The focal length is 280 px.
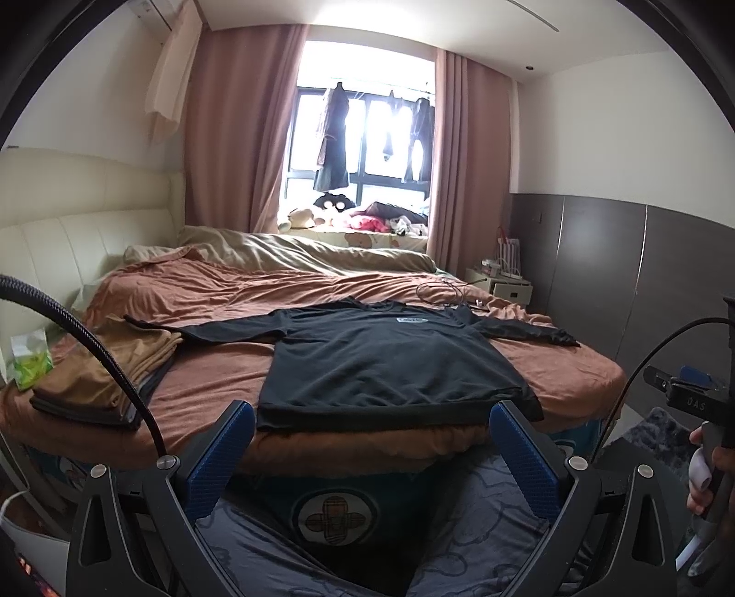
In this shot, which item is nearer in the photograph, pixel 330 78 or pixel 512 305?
pixel 512 305

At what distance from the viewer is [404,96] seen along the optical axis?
205.2 centimetres

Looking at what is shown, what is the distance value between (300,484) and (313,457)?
0.307 ft

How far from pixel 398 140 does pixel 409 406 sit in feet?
8.232

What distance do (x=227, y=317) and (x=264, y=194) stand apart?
46.44 inches

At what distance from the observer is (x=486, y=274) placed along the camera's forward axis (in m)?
1.914

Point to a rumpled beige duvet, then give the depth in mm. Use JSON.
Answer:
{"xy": [299, 250], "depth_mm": 1456}

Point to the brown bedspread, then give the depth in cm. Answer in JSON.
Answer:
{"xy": [207, 381], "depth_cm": 47.4}

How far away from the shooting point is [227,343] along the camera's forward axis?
61.5cm

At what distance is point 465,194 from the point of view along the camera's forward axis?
193.6 cm

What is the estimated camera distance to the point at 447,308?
0.986 metres

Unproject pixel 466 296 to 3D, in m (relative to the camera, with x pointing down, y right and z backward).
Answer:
(-0.093, 0.410, -1.152)

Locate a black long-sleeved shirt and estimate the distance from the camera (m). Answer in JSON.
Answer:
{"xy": [386, 363], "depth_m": 0.601}

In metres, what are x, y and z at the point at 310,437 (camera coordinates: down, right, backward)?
(0.173, -0.086, -0.380)

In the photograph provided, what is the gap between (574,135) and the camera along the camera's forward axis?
1308mm

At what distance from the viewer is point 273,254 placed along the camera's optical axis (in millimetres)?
1349

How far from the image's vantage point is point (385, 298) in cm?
108.2

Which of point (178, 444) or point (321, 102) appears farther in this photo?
point (321, 102)

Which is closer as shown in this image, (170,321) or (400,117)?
(170,321)

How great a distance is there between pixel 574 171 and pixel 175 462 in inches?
90.08
